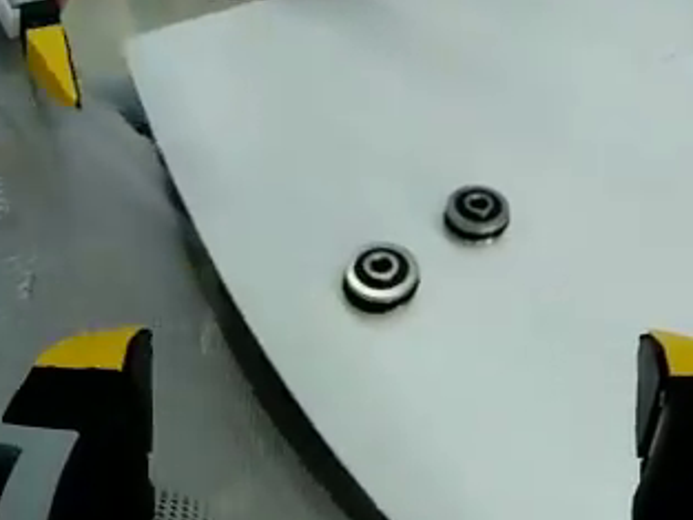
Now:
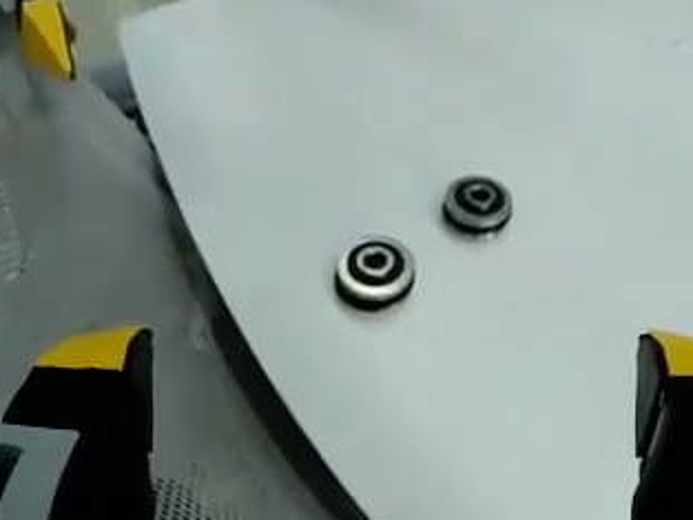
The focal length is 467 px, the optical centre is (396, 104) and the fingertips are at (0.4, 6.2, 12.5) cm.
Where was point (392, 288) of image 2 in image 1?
[397, 291]
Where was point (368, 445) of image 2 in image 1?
[379, 442]
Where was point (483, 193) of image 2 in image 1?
[482, 202]
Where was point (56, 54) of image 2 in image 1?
[62, 83]
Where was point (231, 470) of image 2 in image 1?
[248, 472]
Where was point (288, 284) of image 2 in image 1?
[298, 290]
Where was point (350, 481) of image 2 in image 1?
[364, 477]
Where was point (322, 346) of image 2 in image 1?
[330, 348]
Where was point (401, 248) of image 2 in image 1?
[406, 254]
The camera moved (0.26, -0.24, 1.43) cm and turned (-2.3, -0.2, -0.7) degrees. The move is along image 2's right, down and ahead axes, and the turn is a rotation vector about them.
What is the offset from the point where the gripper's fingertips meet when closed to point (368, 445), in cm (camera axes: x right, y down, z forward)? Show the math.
Same point in image 1: (379, 442)
Lens distortion: noticeable, but triangulation still works here
With the camera's turn undone = (379, 442) rotated by (2.3, 0.2, 0.7) degrees = (377, 414)
Parallax in y = 414 - 445 = -31 px
Pixels from centre = 414 - 104 = 310 px
Depth = (focal length * move down - pixels from centre * move ahead) / parallax = (467 * (-0.24) - 310 * 1.43) / (-31) = (-112.08 - 443.3) / (-31) = -555.38 / (-31) = 17.9 cm
Right of the camera: about -1.3 cm
Down from the camera: about 16.3 cm
Offset = (right, down, depth) - fingertips = (-1.3, 16.3, 17.9) - (0.4, 6.2, 12.5) = (-1.7, 10.1, 5.4) cm
Between the fingers? no
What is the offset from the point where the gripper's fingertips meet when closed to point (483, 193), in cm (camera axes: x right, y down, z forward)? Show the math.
Same point in image 1: (482, 202)
Lens distortion: small
With the camera's turn undone = (482, 202) rotated by (2.3, 0.2, 0.7) degrees = (482, 184)
Parallax in y = 184 - 193 = -9 px, too small to triangulate
Depth by eye: about 28.9 cm
Right of the camera: about 5.5 cm
Down from the camera: about 5.7 cm
Offset = (right, down, depth) - fingertips = (5.5, 5.7, 28.9) - (0.4, 6.2, 12.5) = (5.1, -0.5, 16.4) cm
Between the fingers? no
